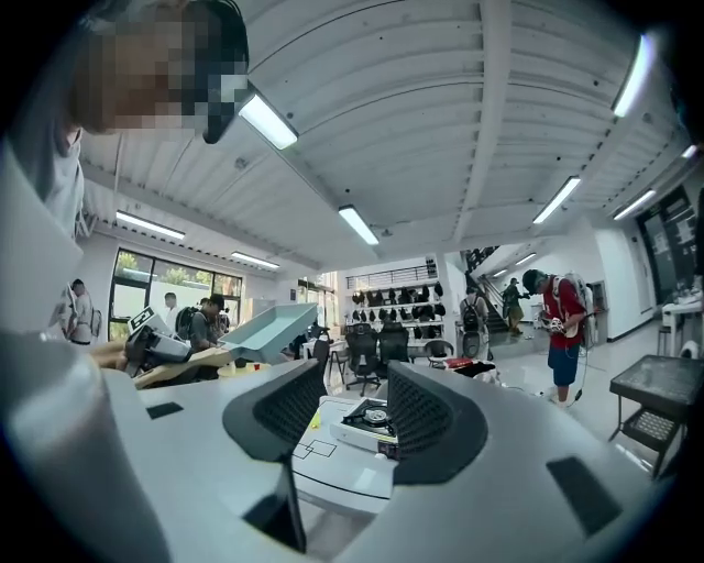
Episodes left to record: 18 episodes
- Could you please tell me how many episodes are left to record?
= There are 18 episodes left to record.
- Given the point located at x=367, y=420 and pixel x=288, y=254, return the one closer to the camera.
= point located at x=367, y=420
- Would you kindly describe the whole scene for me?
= This is a wide fisheye view of a bright indoor workspace with a white ribbed ceiling, seen past the dark, textured jaws of a gripper. Several people are around the room, some wearing backpacks, and there are tables, black office chairs and shelves holding rows of dark items. A staircase is visible towards the back, and there are large windows on the left.
- Compare the depth of pixel x=319, y=211 and pixel x=340, y=228; which is closer to the camera?
= pixel x=319, y=211
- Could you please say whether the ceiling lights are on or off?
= They are on.
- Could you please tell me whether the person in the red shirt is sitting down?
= No, they are standing.
- what depth is pixel x=260, y=286 at
(Unit: meters) Round it. Leave out the unit.
= 5.1
